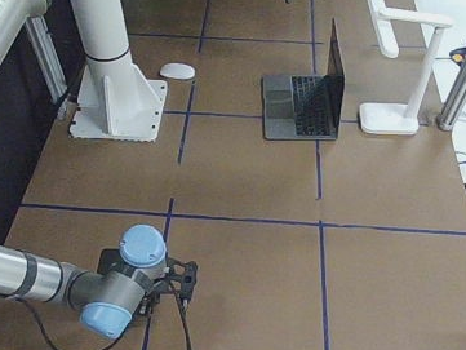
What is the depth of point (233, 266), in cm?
116.4
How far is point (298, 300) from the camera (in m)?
1.117
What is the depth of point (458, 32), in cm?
191.5
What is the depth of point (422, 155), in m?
1.384
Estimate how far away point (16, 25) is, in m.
0.571
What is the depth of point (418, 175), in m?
1.341
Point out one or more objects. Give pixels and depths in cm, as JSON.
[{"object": "white computer mouse", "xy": [169, 70], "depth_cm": 157.9}, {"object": "white desk lamp", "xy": [403, 118], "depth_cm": 144.0}]
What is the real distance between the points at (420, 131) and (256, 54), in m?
0.614
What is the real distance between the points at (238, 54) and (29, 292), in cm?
118.2
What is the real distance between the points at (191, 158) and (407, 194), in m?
0.608
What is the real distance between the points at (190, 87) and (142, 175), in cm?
40.0
